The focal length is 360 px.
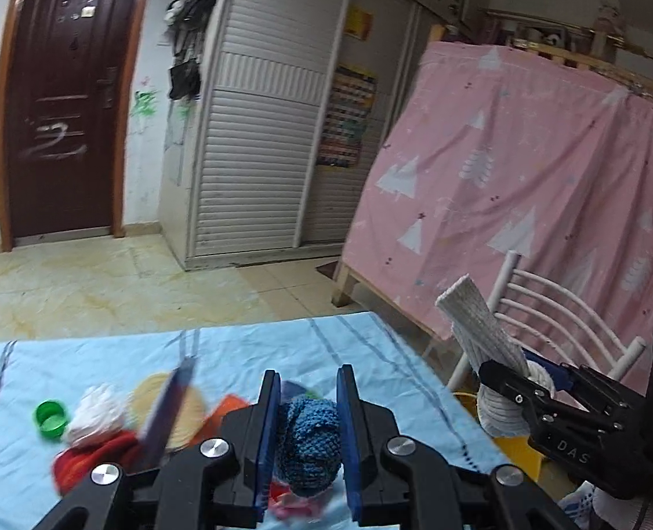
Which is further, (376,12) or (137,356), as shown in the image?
(376,12)

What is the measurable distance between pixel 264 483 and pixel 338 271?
188.2 centimetres

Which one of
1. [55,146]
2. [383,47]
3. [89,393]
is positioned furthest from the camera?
[383,47]

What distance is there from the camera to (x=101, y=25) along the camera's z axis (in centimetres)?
147.5

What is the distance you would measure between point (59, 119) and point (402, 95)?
231.9 centimetres

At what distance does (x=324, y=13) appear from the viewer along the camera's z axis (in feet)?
5.537

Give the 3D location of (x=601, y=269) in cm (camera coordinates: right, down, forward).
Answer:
(105.3, -0.8, 106.6)

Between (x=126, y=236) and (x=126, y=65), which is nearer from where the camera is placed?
(x=126, y=65)

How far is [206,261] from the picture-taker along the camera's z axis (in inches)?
79.35

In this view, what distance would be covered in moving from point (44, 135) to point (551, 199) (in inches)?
105.36

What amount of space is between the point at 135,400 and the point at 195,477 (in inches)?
9.45

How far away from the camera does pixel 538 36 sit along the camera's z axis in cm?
186.6

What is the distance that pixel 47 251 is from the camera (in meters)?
1.761

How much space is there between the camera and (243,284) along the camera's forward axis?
77.76 inches

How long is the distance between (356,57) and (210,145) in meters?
1.107

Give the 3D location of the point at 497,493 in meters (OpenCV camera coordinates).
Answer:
(0.036, 0.045, 0.055)

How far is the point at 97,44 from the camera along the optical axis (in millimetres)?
1526

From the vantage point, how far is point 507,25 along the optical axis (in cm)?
214.9

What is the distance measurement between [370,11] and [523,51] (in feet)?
3.723

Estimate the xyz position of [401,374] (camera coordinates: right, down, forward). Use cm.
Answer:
(8.7, 12.5, 39.3)

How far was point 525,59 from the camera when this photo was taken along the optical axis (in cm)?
119.0

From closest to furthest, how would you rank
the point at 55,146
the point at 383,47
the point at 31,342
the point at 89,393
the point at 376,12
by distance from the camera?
the point at 89,393
the point at 31,342
the point at 55,146
the point at 376,12
the point at 383,47

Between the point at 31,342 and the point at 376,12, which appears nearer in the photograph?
the point at 31,342
